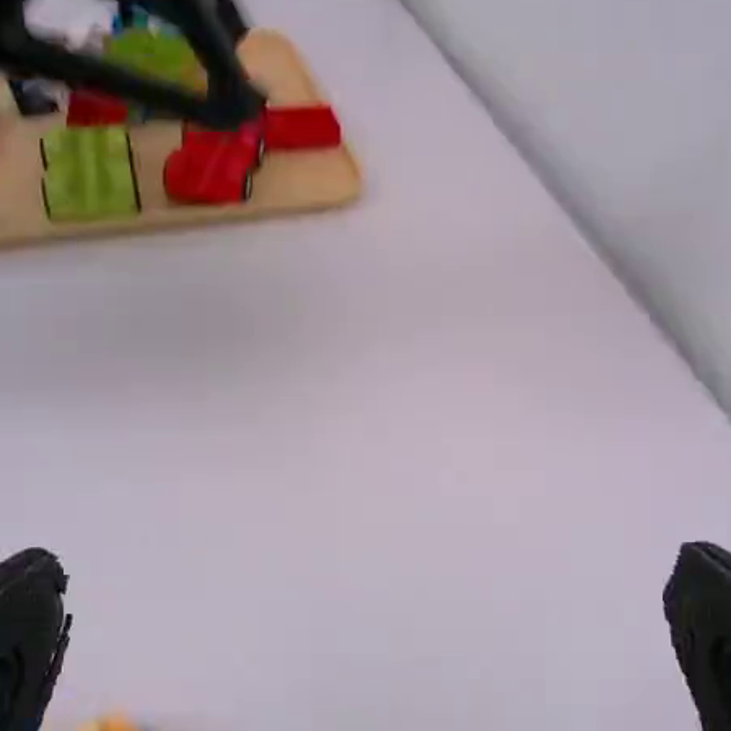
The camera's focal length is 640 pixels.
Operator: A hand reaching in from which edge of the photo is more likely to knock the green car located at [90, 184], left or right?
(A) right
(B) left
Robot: (B)
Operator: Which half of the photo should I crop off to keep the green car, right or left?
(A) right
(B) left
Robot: (A)
